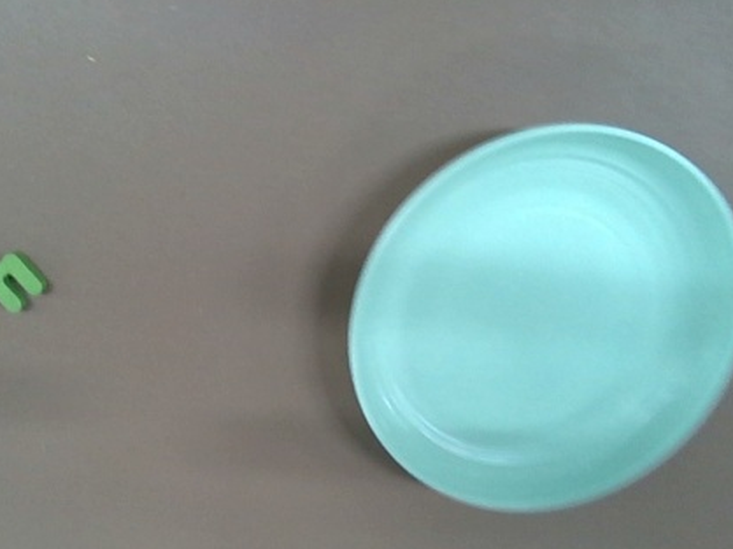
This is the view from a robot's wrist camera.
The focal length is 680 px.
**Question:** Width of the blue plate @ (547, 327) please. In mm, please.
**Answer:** 198 millimeters

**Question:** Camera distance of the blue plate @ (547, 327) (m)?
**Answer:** 0.354 meters

